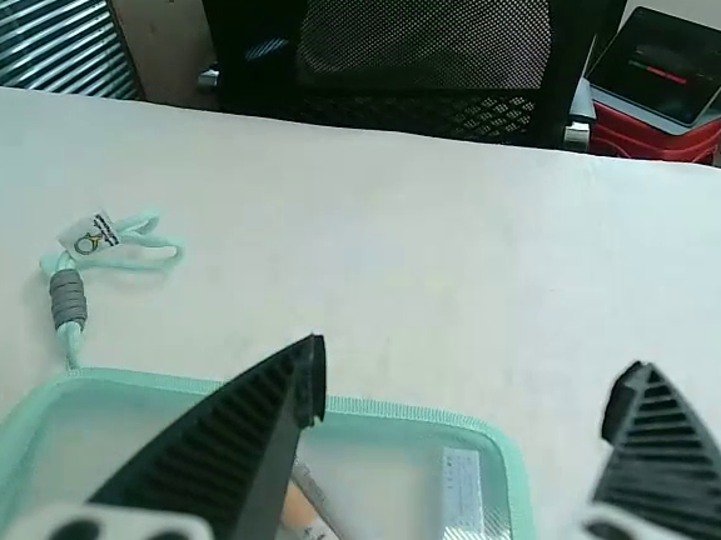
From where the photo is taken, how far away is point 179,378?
0.923ft

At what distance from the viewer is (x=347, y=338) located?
303 millimetres

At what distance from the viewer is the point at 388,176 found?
16.15 inches

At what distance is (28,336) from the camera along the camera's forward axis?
12.02 inches

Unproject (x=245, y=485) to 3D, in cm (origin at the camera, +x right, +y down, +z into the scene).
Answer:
(-1.8, 3.3, 8.7)

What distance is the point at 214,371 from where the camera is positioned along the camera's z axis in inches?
11.29

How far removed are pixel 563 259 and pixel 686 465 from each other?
0.900ft

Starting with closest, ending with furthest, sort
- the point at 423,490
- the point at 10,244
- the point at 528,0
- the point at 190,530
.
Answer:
the point at 190,530, the point at 423,490, the point at 10,244, the point at 528,0

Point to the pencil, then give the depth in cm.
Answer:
(301, 516), 23.3 cm

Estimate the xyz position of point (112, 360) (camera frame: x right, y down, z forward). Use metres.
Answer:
(-0.129, 0.047, 0.293)

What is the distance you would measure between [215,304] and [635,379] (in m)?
0.249

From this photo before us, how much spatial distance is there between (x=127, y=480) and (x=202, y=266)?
269mm

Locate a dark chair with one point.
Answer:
(419, 41)

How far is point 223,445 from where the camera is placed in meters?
0.095

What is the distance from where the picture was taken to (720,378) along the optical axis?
285 mm

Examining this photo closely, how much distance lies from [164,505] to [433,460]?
185 millimetres

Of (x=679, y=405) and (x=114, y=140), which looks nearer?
(x=679, y=405)

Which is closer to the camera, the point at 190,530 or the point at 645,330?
the point at 190,530

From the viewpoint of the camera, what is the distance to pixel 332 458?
9.91 inches
